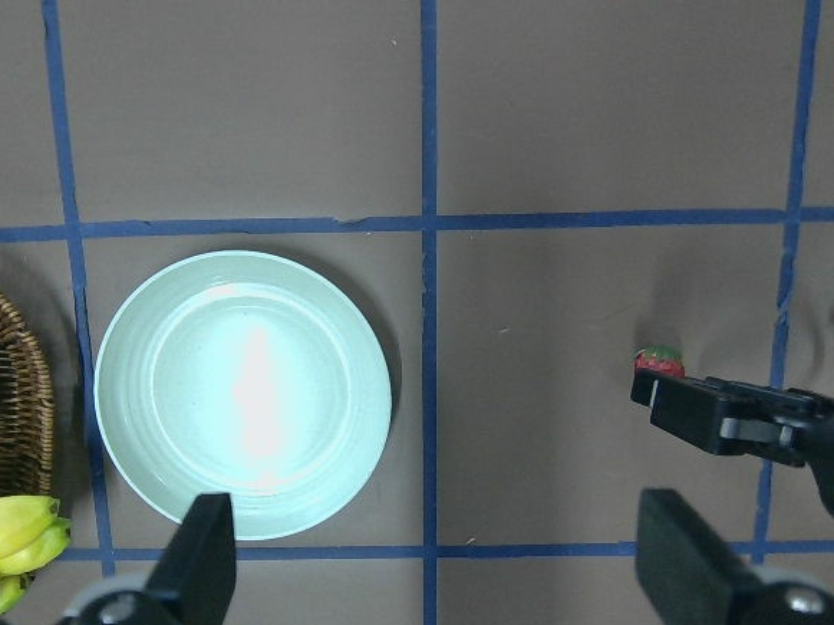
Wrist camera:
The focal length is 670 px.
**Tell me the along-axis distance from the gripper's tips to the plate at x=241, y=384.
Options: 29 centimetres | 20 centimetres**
29 centimetres

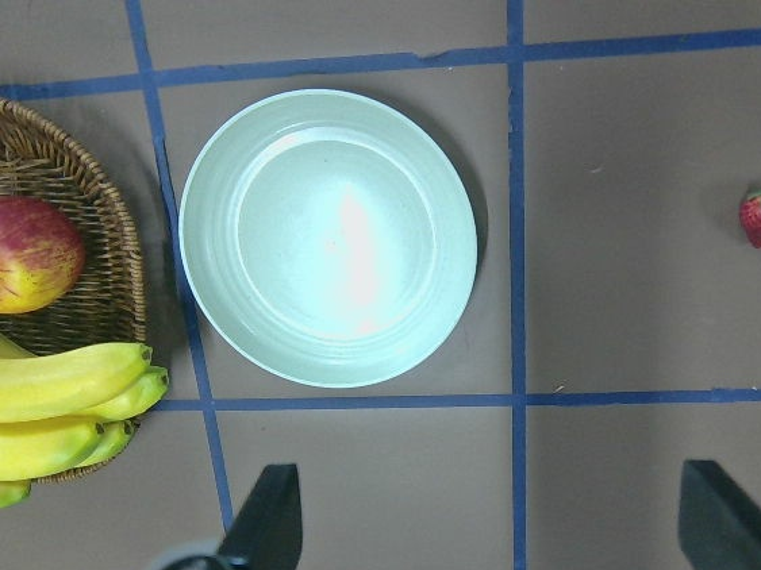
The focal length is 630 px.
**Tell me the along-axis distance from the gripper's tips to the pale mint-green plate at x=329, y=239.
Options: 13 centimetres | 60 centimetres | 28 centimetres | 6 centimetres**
28 centimetres

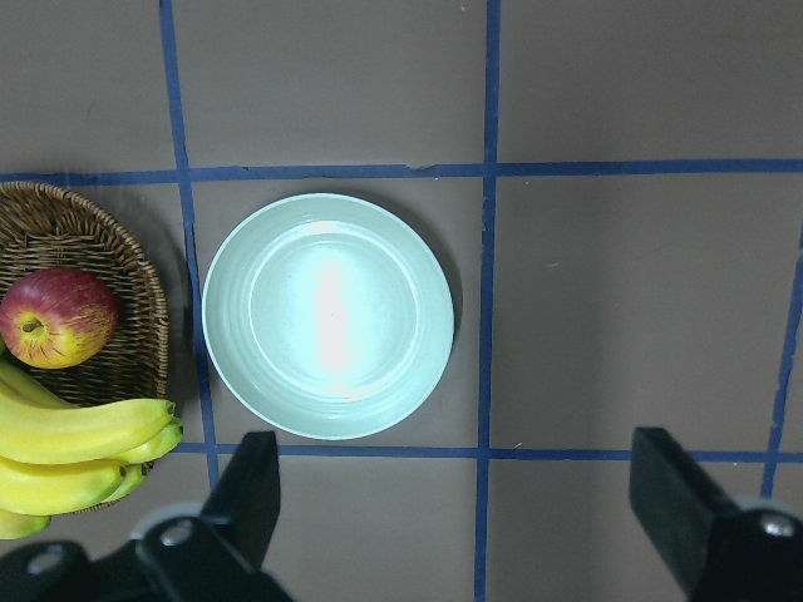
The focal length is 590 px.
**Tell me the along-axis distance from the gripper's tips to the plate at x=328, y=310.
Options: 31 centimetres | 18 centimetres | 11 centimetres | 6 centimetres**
31 centimetres

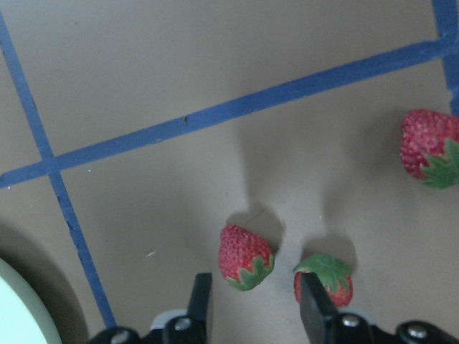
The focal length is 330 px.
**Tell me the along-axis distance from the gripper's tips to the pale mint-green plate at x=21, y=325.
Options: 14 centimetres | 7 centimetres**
7 centimetres

